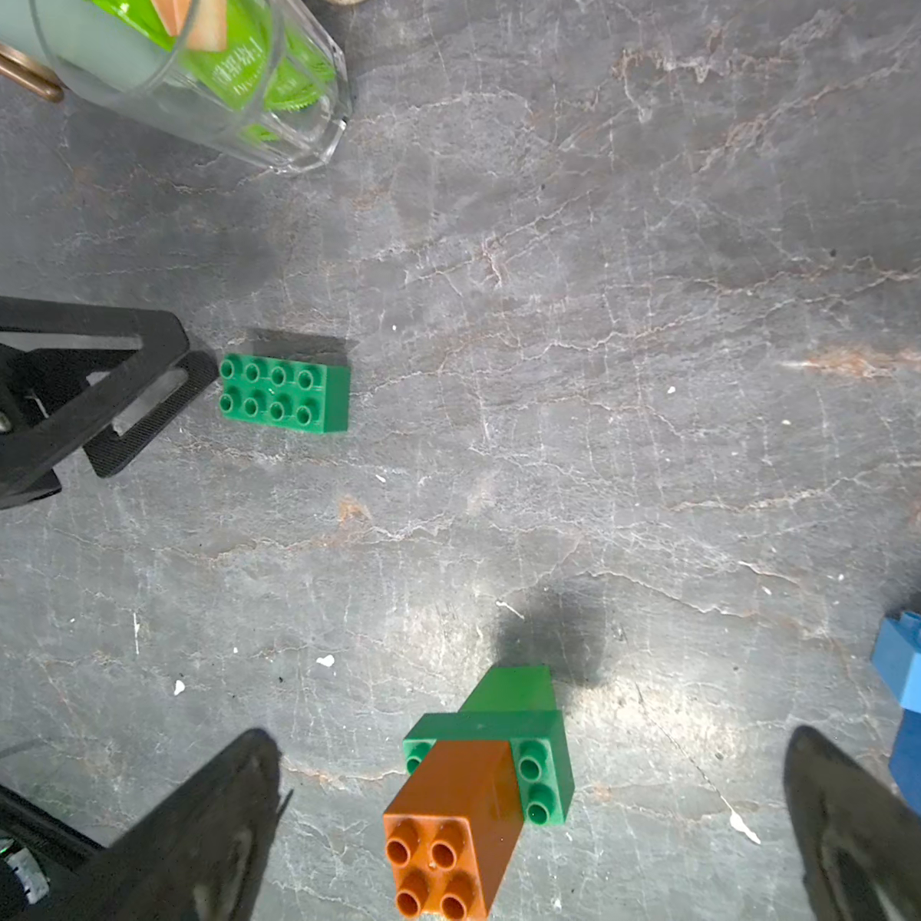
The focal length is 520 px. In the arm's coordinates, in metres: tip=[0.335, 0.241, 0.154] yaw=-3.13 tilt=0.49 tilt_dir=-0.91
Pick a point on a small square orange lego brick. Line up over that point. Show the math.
Small square orange lego brick: at (451, 820)
Going straight down, the gripper lands at: (633, 555)
Gap right in the image ≈ -0.042 m
Gap up in the image ≈ -0.058 m
Image right, in the arm's axes = (cos(yaw), sin(yaw)) = (cos(-3.13), sin(-3.13)) = (-1.000, -0.012)
Image up, in the arm's axes = (-sin(yaw), cos(yaw)) = (0.012, -1.000)
Move = gap right × image right + gap up × image up = -0.042 × (-1.000, -0.012) + (-0.058) × (0.012, -1.000) = (0.041, 0.059) m
New position = tip + move = (0.335, 0.241) + (0.041, 0.059) = (0.376, 0.300) m
Distance to move = √(0.041² + 0.059²) = 0.072 m
Lined up to begin with (within 0.02 m)? 0.072 ≥ 0.02, so no
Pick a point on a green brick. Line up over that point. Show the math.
Green brick: at (288, 394)
Going straight down, the gripper lands at: (633, 555)
Gap right in the image ≈ -0.169 m
Gap up in the image ≈ 0.067 m
Image right, in the arm's axes = (cos(yaw), sin(yaw)) = (cos(-3.13), sin(-3.13)) = (-1.000, -0.012)
Image up, in the arm's axes = (-sin(yaw), cos(yaw)) = (0.012, -1.000)
Move = gap right × image right + gap up × image up = -0.169 × (-1.000, -0.012) + 0.067 × (0.012, -1.000) = (0.170, -0.065) m
New position = tip + move = (0.335, 0.241) + (0.170, -0.065) = (0.505, 0.176) m
Distance to move = √(0.170² + (-0.065)²) = 0.182 m
Lined up to begin with (within 0.02 m)? 0.182 ≥ 0.02, so no
